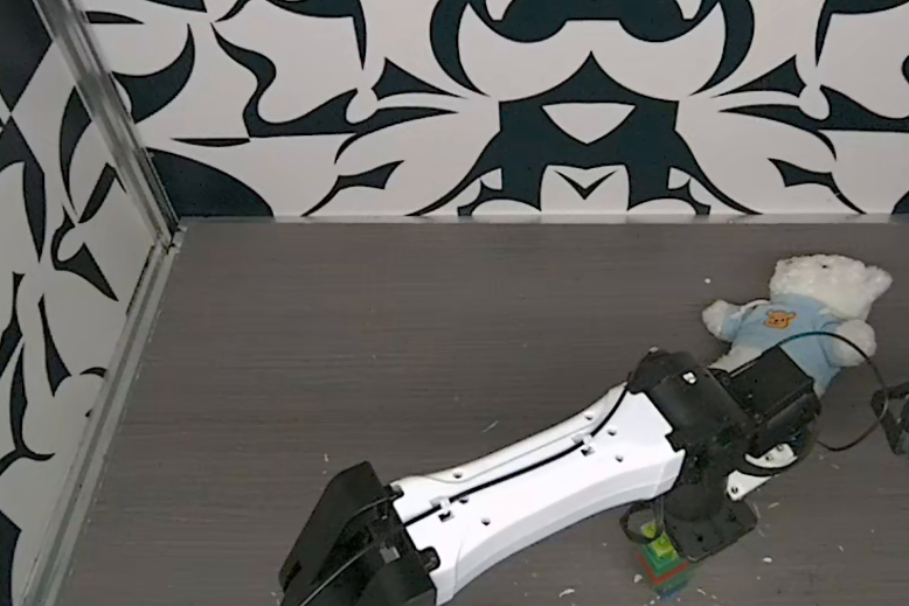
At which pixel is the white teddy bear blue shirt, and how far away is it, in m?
(812, 313), 1.014 m
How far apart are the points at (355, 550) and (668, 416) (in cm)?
21.0
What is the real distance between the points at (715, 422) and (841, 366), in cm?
48.2
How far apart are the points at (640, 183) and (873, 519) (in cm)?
53.2
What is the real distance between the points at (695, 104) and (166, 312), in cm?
75.8
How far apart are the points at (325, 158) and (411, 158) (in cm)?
11.4
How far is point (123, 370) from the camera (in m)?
1.133
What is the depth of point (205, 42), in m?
1.051
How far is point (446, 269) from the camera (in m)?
1.248
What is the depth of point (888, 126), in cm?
117.4
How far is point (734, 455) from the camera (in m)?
0.595
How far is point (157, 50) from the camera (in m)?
1.053
